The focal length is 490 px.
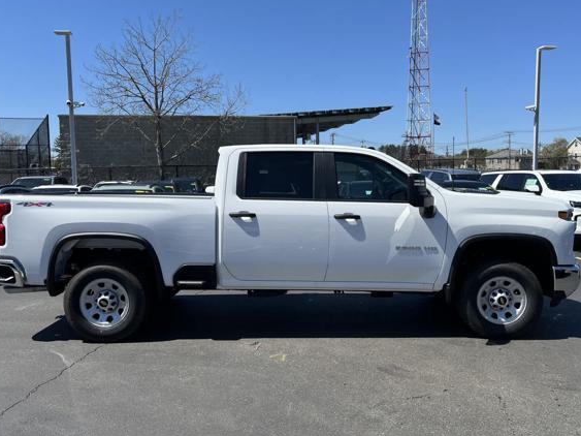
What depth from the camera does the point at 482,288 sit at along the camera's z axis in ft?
16.8

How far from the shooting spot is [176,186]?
14.8 metres

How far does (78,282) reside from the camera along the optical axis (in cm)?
511

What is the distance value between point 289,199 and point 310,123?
2884 cm

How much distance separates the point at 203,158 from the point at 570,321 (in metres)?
24.3

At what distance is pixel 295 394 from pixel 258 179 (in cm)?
220

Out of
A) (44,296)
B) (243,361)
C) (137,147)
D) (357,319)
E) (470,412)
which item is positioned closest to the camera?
(470,412)

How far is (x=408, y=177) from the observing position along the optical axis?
4.94 m

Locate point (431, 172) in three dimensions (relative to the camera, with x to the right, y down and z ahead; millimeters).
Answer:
(6359, -2068, 21809)

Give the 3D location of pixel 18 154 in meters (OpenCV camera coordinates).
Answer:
(-14.30, -3.34, 25.97)

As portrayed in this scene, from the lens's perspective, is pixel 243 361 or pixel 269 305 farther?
pixel 269 305

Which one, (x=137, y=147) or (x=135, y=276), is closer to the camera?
(x=135, y=276)

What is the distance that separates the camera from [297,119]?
3081 centimetres

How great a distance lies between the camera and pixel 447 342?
5.18 meters

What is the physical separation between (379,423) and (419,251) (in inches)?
77.6

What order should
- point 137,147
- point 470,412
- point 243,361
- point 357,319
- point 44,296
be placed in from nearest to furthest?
1. point 470,412
2. point 243,361
3. point 357,319
4. point 44,296
5. point 137,147

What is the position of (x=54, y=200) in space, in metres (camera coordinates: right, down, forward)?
(-2.41, -0.18, 5.05)

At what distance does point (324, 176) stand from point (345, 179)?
233mm

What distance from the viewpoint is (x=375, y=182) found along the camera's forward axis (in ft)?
16.9

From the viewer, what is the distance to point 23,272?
5.11m

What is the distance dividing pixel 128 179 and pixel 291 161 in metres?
23.2

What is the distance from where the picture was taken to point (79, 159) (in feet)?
88.0
